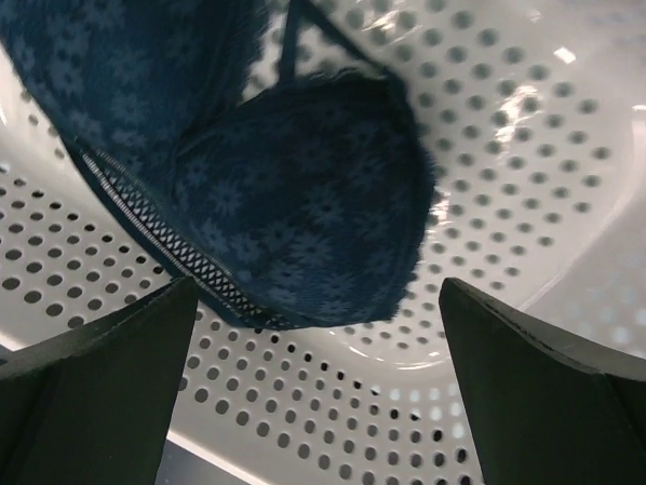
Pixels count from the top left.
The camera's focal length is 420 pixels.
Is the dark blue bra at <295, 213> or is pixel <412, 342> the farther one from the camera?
pixel <412, 342>
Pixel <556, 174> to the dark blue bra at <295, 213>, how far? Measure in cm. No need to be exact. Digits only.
12
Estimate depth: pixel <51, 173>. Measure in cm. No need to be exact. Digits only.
24
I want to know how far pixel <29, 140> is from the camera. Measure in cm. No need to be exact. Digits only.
23
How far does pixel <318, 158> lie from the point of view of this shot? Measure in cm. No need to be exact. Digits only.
19
